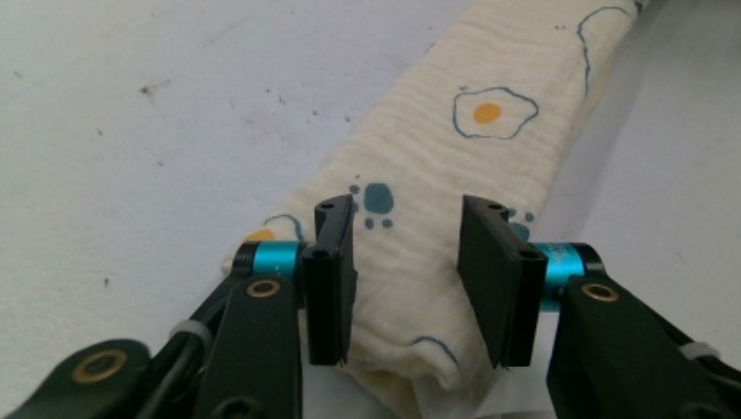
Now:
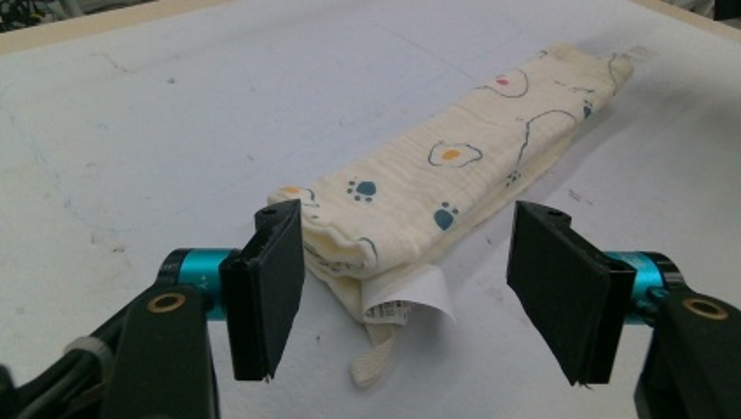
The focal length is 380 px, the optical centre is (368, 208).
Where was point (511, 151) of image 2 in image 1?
moved
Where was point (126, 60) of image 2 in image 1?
out of view
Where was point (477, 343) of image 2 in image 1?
hidden
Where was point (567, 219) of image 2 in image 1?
on the gripper
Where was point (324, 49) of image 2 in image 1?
out of view
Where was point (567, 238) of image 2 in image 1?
on the gripper
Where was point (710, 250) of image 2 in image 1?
[612, 83]
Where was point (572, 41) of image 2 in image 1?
out of view
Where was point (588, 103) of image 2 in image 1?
out of view
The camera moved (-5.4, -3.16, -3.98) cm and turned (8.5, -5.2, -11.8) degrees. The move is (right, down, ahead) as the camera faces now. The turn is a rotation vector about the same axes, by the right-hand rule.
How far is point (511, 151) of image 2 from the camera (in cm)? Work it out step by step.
In image 1: it moved, so can't triangulate
Depth ≈ 21.1 cm
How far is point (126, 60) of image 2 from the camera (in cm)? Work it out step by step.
In image 1: out of view, so can't triangulate
Depth ≈ 28.1 cm
